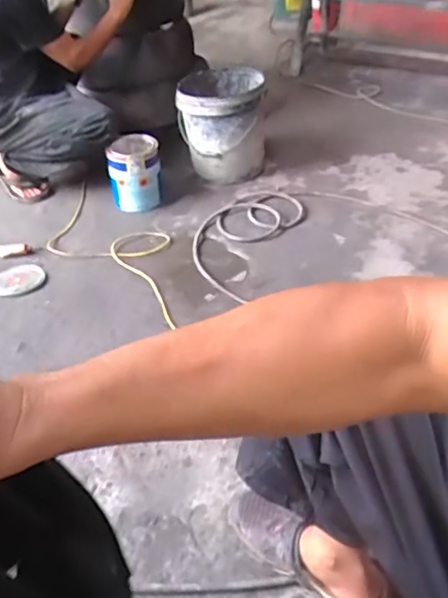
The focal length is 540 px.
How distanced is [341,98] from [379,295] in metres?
2.08

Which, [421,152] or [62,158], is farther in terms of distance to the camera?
[421,152]

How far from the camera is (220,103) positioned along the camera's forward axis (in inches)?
63.82

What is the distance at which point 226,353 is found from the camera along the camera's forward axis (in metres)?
0.30

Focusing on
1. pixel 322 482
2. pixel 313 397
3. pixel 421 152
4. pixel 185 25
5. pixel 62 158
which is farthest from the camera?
pixel 185 25

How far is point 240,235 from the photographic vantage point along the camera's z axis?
1591 millimetres

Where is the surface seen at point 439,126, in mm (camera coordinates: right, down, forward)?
(798, -641, 2016)

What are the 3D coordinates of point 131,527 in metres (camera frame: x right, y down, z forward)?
(-0.155, 0.381, 0.912)

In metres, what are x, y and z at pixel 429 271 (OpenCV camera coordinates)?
(0.538, -0.071, 1.429)

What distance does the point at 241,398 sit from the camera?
29.4cm

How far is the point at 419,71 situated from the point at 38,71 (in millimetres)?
1571

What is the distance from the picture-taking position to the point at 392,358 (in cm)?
31.2

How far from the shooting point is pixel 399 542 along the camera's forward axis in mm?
495

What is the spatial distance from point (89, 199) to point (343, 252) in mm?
812

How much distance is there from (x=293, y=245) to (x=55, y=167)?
34.17 inches

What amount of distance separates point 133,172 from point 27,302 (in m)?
0.53

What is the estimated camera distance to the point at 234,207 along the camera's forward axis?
167.9 centimetres

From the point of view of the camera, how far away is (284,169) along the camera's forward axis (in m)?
1.86

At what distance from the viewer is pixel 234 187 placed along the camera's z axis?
1.77 metres

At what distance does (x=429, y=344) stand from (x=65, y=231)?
1502 millimetres

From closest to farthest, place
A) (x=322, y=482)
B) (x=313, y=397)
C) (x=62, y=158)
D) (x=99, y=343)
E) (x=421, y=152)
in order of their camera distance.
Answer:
(x=313, y=397) < (x=322, y=482) < (x=99, y=343) < (x=62, y=158) < (x=421, y=152)

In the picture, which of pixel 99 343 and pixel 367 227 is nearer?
pixel 99 343

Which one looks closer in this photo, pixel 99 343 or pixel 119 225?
pixel 99 343
